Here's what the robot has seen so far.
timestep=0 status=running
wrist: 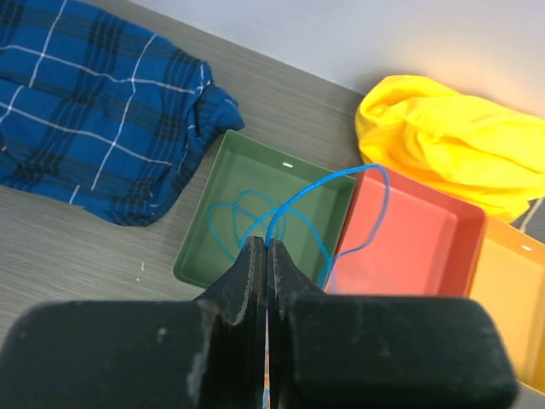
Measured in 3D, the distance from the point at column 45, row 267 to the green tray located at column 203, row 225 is 20.1 centimetres.
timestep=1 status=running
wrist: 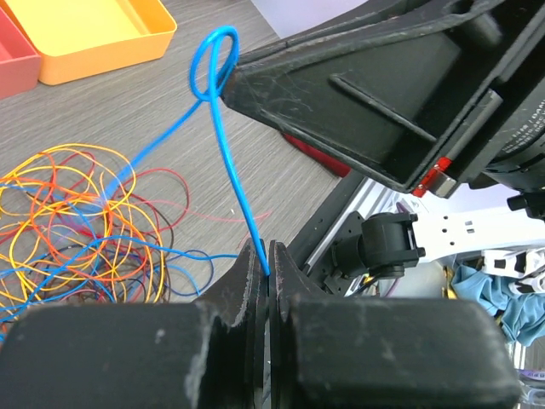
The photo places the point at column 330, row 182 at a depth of 61.2 centimetres.
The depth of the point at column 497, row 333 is 3.3 centimetres.
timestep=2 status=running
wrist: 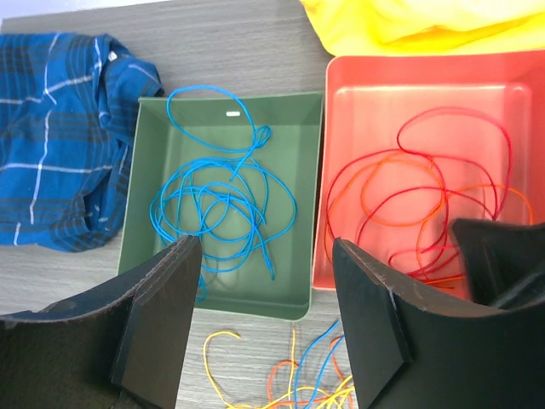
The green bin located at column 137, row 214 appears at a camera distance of 33.4 centimetres.
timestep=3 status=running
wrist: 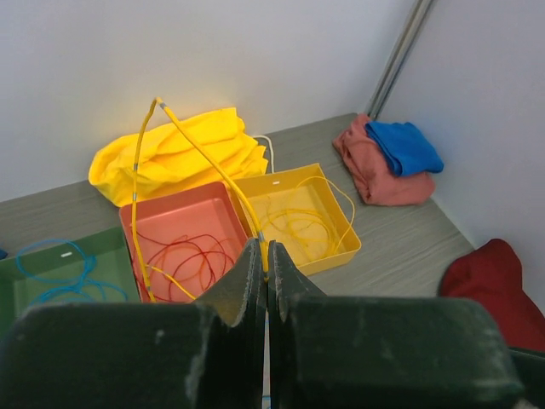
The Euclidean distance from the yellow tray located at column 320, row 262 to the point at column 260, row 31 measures 41.4 centimetres.
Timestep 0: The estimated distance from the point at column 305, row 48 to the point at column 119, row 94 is 27.0 centimetres.
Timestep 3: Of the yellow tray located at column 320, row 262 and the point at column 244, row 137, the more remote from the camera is the point at column 244, row 137.
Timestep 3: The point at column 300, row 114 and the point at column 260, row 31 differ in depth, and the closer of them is the point at column 260, row 31.
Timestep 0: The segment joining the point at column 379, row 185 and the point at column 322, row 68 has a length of 20.3 centimetres.
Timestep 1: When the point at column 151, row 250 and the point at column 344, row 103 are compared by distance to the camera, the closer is the point at column 344, row 103.
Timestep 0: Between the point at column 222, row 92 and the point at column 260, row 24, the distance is 12.4 centimetres.
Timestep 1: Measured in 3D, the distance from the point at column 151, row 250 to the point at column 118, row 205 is 6.5 centimetres.
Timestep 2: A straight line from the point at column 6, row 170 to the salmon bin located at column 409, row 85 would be 43.7 centimetres long.
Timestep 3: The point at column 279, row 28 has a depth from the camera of 59.2 centimetres.
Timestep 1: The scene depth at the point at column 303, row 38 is 11.9 centimetres.
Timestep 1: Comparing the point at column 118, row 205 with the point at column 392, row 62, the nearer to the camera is the point at column 392, row 62.
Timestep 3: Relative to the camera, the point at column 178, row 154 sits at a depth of 58.6 centimetres.
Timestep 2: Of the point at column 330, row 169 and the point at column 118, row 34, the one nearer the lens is the point at column 330, row 169.
